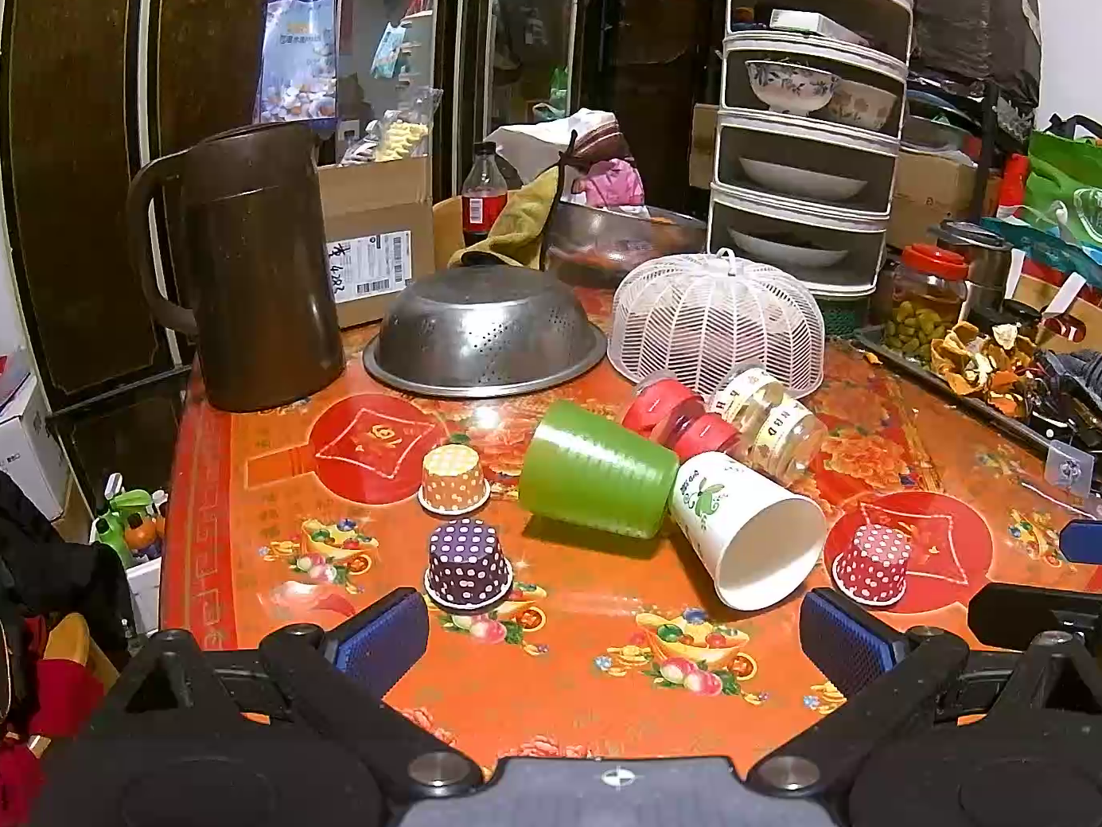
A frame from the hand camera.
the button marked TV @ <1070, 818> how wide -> I can't spot any button marked TV.
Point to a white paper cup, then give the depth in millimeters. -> <745, 531>, 294 mm
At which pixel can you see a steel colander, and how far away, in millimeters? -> <486, 332>, 531 mm
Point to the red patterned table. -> <582, 682>
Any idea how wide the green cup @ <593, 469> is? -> Measured across, the green cup @ <593, 469> comes to 87 mm.
